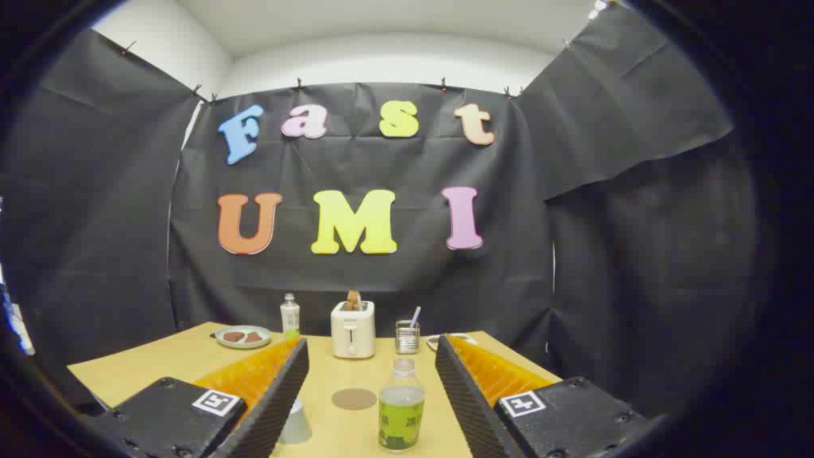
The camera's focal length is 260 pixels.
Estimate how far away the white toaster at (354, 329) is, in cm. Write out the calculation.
Real size ≈ 12.8 cm
Opposite edges: (331, 330), (375, 329)
Apparent size = √((375 − 331)² + (330 − 329)²) = 44 px
Distance = focal length × real size ÷ apparent size = 260 × 12.8 ÷ 44 = 75.6 cm
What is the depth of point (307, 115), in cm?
113.5
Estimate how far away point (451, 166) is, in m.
1.094
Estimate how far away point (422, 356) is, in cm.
71.9
